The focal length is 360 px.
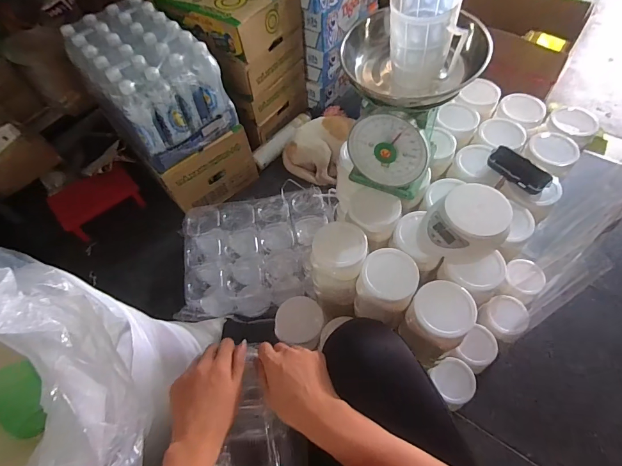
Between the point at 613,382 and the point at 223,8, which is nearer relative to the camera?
the point at 613,382

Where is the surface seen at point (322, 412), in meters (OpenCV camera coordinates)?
(0.014, 0.211, 0.414)

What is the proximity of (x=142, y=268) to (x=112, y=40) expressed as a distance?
0.649 meters

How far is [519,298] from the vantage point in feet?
2.612

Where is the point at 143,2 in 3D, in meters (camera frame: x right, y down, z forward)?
(-0.470, -0.645, 1.044)

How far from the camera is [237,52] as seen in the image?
99.3cm

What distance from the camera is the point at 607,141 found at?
1352 millimetres

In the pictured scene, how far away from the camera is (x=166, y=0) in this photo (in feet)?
3.487

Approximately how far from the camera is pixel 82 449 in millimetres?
343

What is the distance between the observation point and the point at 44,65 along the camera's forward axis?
1.208 metres

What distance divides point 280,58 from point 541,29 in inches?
47.29

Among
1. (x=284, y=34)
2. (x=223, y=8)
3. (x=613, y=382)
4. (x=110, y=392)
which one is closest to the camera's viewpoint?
(x=110, y=392)

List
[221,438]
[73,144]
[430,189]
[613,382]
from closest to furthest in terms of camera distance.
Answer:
[221,438] < [430,189] < [613,382] < [73,144]

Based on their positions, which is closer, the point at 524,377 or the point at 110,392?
the point at 110,392

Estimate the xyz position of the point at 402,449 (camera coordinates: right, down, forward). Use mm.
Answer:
(100, 236, 382)

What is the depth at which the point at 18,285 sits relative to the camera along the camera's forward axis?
349 mm

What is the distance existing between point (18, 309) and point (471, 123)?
79.7cm

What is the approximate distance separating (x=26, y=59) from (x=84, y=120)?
0.225 meters

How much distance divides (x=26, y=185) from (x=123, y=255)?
0.363 m

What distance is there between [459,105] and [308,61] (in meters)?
0.670

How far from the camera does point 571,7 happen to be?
60.80 inches

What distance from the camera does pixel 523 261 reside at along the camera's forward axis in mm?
868

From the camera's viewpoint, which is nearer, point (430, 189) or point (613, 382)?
point (430, 189)
